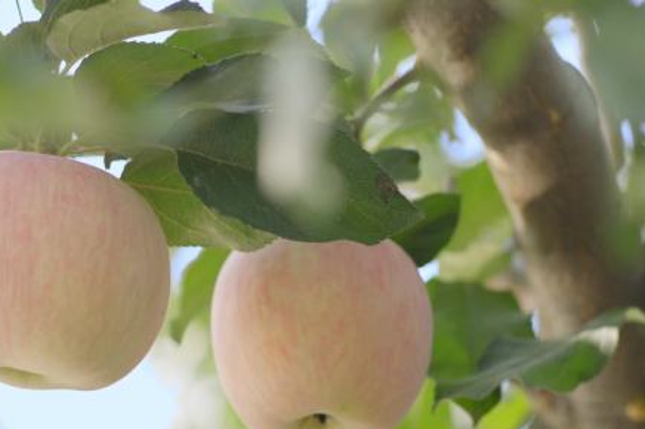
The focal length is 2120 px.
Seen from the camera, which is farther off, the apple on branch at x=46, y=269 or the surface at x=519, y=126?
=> surface at x=519, y=126
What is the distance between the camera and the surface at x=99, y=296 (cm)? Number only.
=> 67.8
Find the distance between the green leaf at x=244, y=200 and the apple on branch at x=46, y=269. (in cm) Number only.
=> 6.9
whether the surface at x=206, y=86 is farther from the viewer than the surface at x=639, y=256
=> No.
